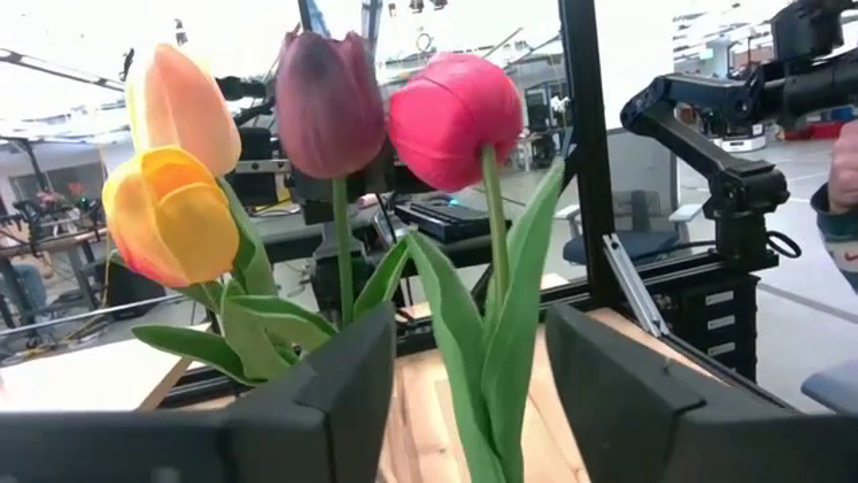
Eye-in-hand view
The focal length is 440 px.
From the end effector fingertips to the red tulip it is 2 in.
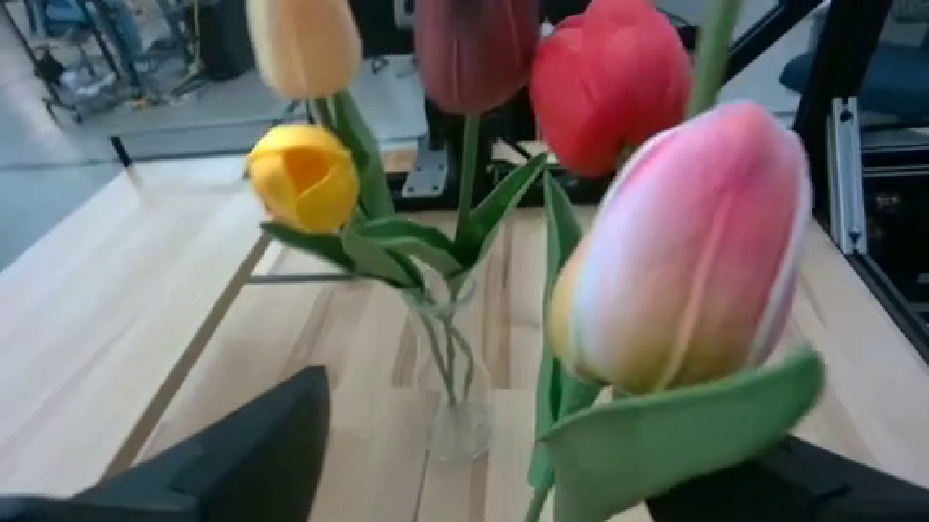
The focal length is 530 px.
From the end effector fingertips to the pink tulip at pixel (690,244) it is 2 in.
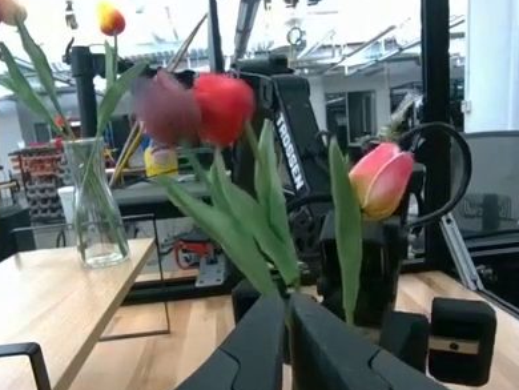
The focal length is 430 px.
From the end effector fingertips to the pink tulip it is 8 in.
